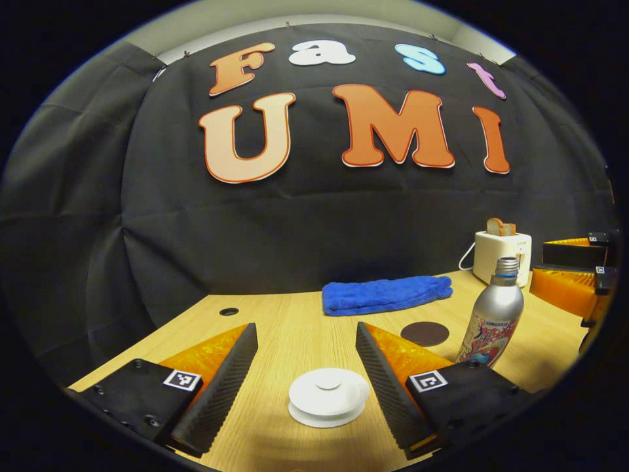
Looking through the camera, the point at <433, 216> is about 54.9 centimeters away.
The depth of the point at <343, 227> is 58.0 centimeters.
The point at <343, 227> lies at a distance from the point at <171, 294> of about 60.3 centimeters.
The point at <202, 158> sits 48.5 centimeters from the camera.
